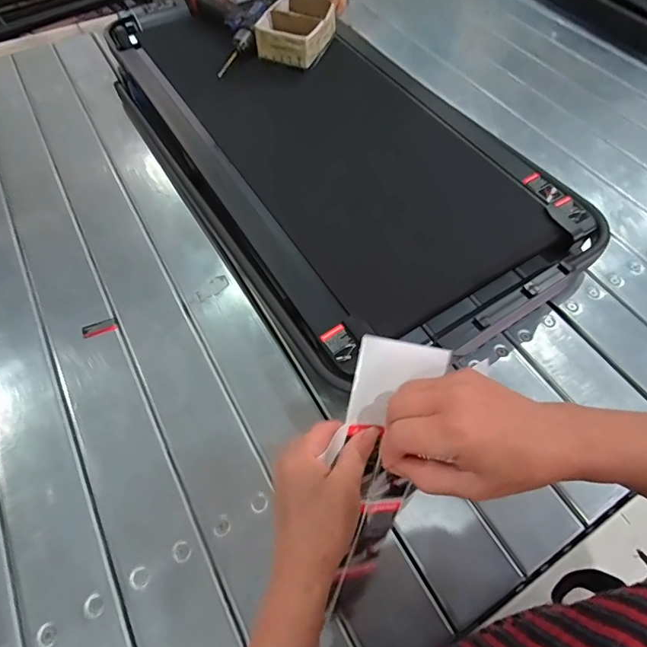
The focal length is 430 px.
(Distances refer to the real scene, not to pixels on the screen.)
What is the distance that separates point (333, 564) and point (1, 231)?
850mm

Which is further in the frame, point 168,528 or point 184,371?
point 184,371

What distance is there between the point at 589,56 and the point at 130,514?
145.8 centimetres

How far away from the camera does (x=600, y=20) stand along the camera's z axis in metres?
1.156

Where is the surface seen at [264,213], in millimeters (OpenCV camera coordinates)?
(-97, -181, 699)

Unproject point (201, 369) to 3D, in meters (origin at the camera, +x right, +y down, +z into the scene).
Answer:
(-0.178, 0.067, 0.630)

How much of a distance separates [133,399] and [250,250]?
275mm

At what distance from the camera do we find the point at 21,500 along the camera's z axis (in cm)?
55.0

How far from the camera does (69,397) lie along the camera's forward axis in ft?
2.038

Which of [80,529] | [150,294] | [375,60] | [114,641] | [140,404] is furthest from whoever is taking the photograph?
[375,60]

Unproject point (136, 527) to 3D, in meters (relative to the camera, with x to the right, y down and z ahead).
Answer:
(-0.225, 0.246, 0.528)

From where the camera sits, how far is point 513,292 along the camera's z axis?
1.966ft

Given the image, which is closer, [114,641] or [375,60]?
[114,641]

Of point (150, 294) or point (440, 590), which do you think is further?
point (150, 294)

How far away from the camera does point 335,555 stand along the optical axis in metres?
0.268

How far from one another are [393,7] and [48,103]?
1001mm

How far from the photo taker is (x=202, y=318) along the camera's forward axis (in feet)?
2.212

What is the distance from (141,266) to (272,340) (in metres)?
0.284

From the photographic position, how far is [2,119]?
98.5 cm

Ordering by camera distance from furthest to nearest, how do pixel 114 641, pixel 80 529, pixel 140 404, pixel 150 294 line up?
pixel 150 294 → pixel 140 404 → pixel 80 529 → pixel 114 641

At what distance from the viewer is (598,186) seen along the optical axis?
80.7 centimetres

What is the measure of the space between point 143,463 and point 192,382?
0.394ft

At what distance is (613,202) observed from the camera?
79.0 cm
